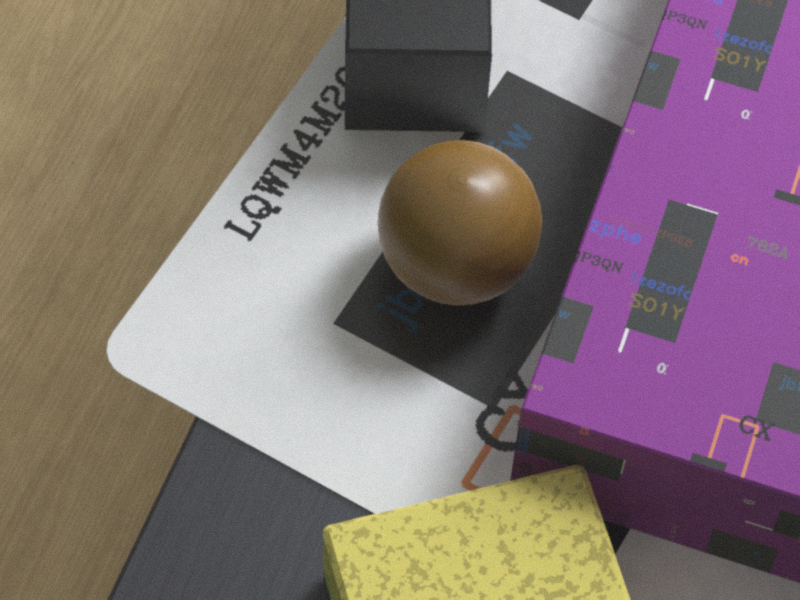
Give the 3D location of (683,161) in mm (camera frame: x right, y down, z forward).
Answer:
(95, -46, 810)

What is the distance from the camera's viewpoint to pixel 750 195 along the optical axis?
31.65 inches

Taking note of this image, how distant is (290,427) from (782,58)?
0.693 feet

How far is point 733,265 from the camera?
791 mm

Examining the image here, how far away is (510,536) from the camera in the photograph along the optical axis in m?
0.766

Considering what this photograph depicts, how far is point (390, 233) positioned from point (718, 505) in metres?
0.145

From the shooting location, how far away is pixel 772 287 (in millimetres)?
787

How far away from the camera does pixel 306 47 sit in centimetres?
169.0

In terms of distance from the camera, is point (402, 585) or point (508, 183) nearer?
point (402, 585)

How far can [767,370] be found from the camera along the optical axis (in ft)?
2.534

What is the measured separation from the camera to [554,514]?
0.770 meters

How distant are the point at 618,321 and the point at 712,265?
38 millimetres

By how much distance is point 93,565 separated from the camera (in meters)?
1.498

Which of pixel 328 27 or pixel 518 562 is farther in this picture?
pixel 328 27

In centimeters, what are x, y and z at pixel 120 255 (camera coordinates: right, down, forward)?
(-18.6, -3.0, 160.5)

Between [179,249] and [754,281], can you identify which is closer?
[754,281]

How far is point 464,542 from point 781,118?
184 millimetres
